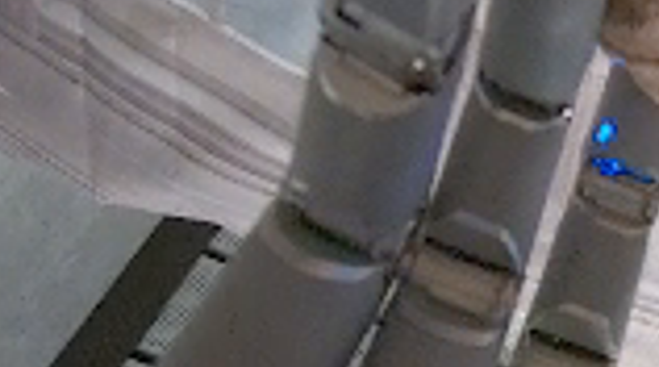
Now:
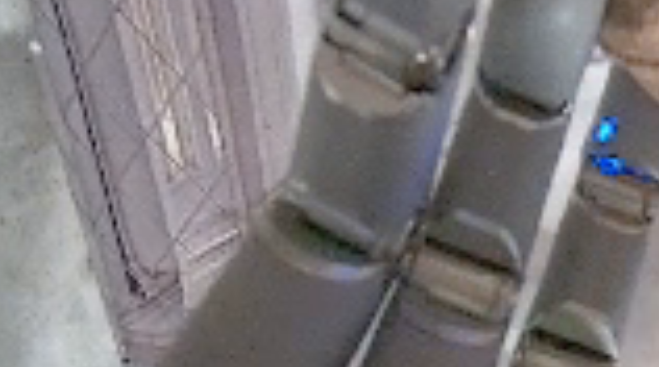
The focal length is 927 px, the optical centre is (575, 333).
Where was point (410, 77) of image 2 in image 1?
moved
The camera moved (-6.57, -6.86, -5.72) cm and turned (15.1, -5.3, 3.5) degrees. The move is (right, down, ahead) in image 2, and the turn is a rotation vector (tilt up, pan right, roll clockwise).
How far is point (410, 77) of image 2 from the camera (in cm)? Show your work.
Same point in image 1: it moved, so can't triangulate
Depth by eye ≈ 10.5 cm
